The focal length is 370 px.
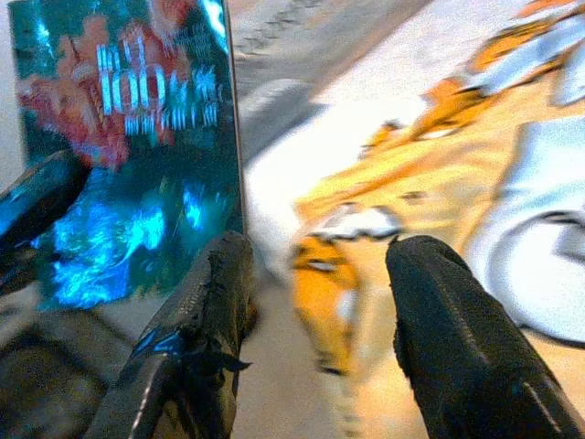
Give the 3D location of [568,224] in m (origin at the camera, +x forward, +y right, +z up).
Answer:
(0.261, 0.196, -0.008)

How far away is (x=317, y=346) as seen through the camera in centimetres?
35.2

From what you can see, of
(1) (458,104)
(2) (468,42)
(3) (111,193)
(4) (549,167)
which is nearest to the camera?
(3) (111,193)

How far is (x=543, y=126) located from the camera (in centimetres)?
33.3

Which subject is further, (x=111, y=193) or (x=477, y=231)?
(x=477, y=231)

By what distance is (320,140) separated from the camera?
35.23 inches

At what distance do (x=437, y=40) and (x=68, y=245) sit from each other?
94.9 cm

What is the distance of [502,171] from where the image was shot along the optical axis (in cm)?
33.3

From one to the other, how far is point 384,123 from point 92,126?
1.804ft

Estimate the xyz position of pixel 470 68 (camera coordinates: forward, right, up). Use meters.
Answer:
(0.629, 0.304, 0.248)

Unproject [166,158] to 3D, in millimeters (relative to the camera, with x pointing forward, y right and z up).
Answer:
(244, -82, 36)

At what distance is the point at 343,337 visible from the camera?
12.98 inches

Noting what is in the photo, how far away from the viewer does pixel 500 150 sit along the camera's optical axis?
34.8cm

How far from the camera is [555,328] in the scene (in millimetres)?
220

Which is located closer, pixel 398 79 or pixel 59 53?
pixel 59 53

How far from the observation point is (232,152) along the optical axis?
0.787 feet

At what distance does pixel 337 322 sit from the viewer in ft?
1.12

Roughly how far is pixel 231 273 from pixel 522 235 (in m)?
0.28

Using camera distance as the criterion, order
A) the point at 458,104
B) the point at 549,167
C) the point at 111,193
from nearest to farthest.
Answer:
1. the point at 111,193
2. the point at 549,167
3. the point at 458,104

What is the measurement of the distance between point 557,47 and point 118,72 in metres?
0.52

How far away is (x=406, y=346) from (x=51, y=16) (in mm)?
303

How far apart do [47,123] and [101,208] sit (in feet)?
0.23

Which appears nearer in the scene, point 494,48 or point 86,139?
point 86,139
